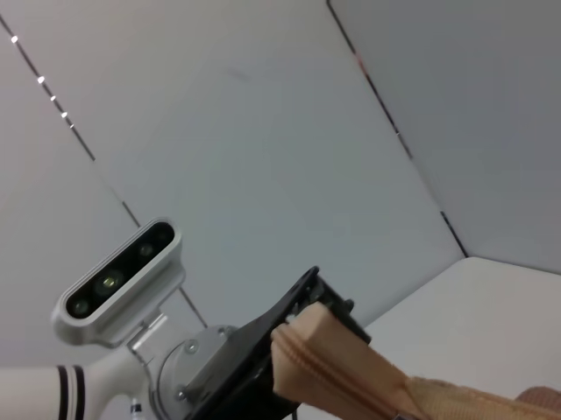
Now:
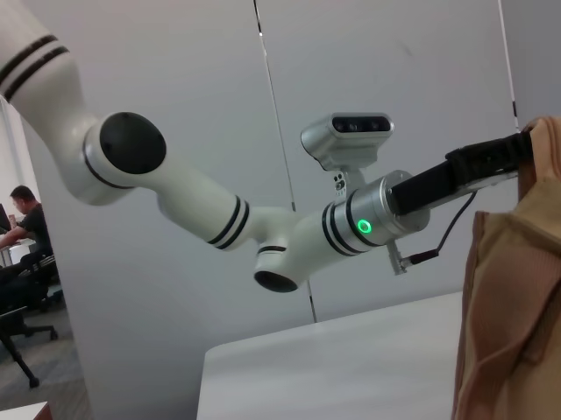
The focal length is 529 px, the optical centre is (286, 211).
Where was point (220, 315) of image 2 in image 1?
out of view
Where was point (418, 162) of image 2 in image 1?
[301, 191]
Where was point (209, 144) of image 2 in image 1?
[57, 266]
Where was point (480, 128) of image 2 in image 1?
[351, 131]
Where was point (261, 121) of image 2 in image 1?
[108, 215]
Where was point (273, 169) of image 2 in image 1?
hidden
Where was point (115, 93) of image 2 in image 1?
out of view
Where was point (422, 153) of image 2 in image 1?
[302, 180]
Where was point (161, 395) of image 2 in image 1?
out of view
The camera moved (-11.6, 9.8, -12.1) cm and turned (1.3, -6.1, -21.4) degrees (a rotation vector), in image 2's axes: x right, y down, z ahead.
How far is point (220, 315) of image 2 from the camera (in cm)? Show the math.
Match in image 1: out of view, so can't triangulate
Estimated depth ≈ 93.8 cm
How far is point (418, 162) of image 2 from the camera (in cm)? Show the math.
Match in image 1: (301, 191)
Lens distortion: small
Without the rotation = (301, 191) rotated by (-1.3, 6.1, 21.4) degrees = (361, 220)
Parallax in y = 220 − 162 = 58 px
Pixels from centre = 220 − 211 = 9 px
Depth = (focal length × move down − pixels from centre × move ahead) / parallax = (529 × 9.8 − 9 × (-12.1)) / 58 = (5184.2 − (-108.9)) / 58 = 5293.1 / 58 = 91.3 cm
